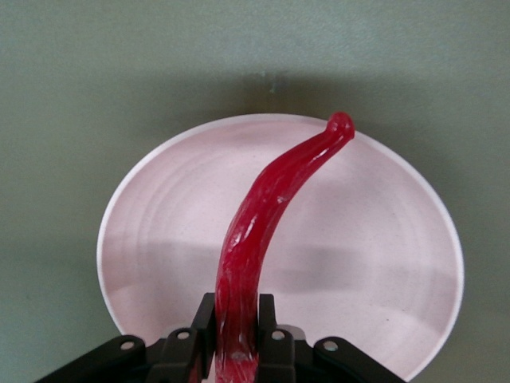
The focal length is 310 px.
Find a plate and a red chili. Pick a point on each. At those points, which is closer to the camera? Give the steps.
Plate: at (363, 267), depth: about 18.8 cm
Red chili: at (279, 183), depth: about 12.4 cm
Depths: 12.4 < 18.8
Closer to the camera: red chili
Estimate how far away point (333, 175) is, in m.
0.167
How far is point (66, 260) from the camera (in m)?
0.217
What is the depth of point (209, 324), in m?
0.132
